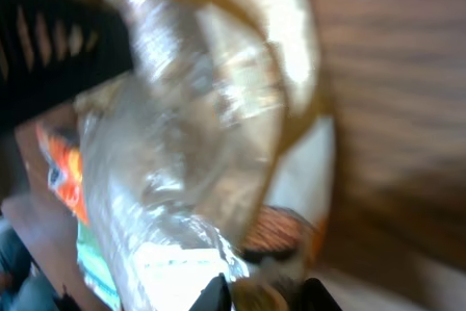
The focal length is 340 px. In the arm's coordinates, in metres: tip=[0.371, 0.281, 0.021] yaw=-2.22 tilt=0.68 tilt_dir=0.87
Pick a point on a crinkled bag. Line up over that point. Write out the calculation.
Crinkled bag: pixel (185, 163)
Spot straight below the gripper: (275, 294)
Gap right in the image ≈ -0.048 m
Gap up in the image ≈ 0.025 m
Image right, in the arm's axes = (cos(yaw), sin(yaw)) = (cos(-2.22), sin(-2.22)) = (-0.605, -0.797)
Image up, in the arm's axes = (-sin(yaw), cos(yaw)) = (0.797, -0.605)
Move = gap right · image right + gap up · image up = -0.048 · (-0.605, -0.797) + 0.025 · (0.797, -0.605) = (0.049, 0.023) m
Target = tip + move = (0.371, 0.281) + (0.049, 0.023) = (0.420, 0.304) m
Distance to move = √(0.049² + 0.023²) = 0.054 m
Lined up already (within 0.02 m)? 0.054 ≥ 0.02, so no
